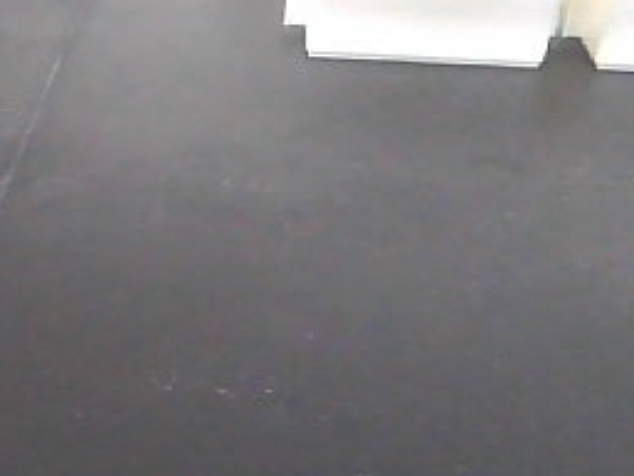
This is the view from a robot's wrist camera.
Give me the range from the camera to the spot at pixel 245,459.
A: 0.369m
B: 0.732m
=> A
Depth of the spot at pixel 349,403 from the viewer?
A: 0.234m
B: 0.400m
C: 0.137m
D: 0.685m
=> B
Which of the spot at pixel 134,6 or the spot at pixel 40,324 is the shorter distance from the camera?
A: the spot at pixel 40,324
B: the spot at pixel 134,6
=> A
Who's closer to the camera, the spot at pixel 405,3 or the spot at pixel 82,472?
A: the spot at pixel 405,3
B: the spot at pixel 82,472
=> B
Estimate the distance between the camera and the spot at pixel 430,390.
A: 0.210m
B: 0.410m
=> B
